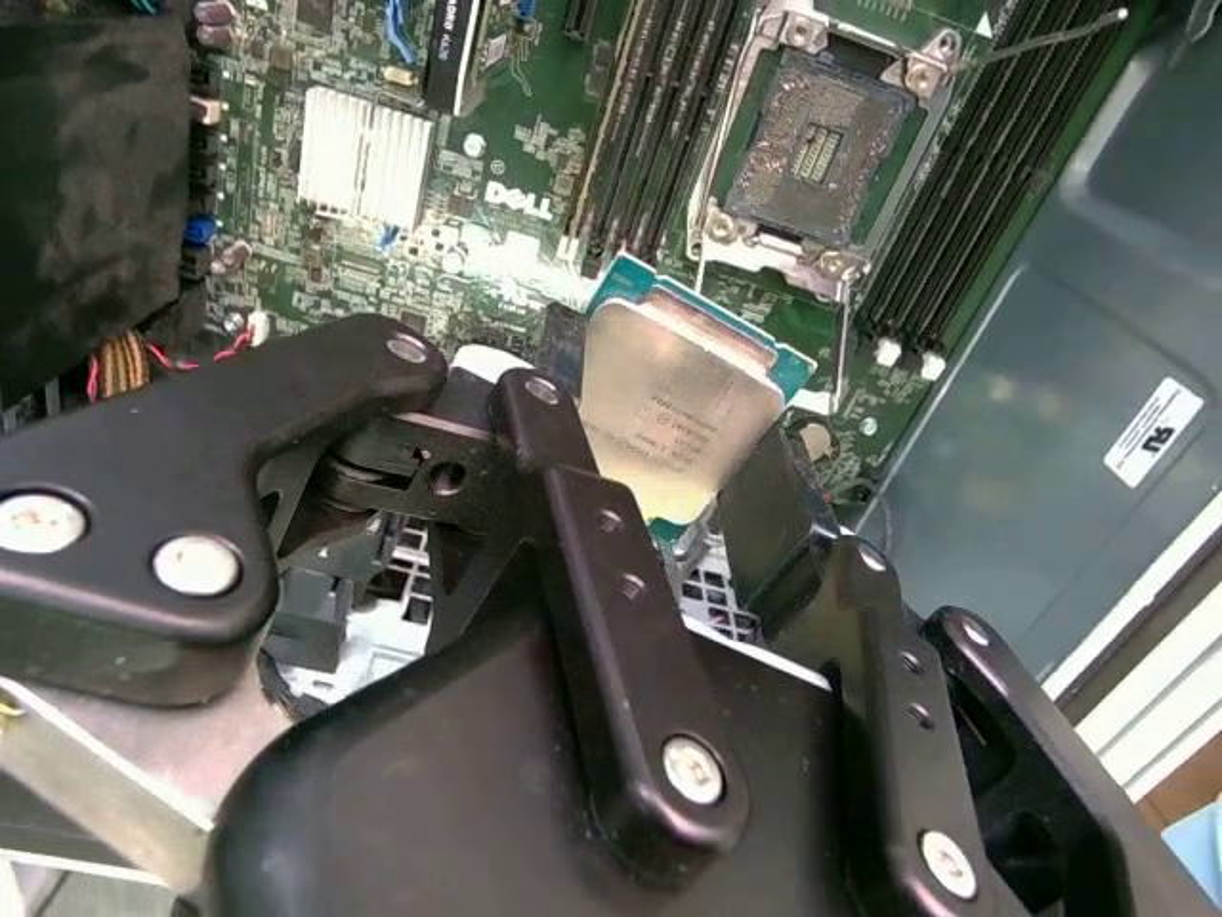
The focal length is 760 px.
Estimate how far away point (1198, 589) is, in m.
0.19
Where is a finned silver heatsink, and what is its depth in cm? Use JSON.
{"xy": [367, 151], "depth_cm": 27.3}
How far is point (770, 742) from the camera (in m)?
0.08
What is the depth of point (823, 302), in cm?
31.1
